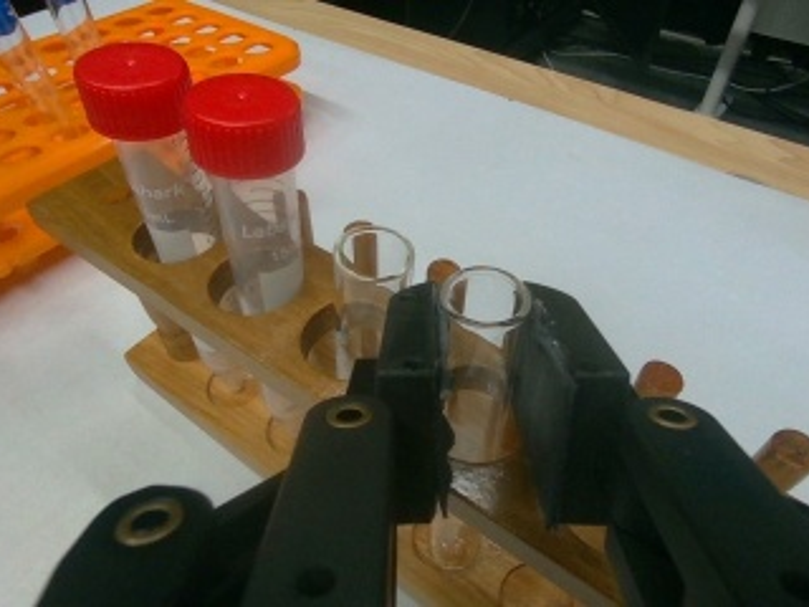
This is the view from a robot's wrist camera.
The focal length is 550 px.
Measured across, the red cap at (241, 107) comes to 1.9 cm.
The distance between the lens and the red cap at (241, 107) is 9.5 cm.
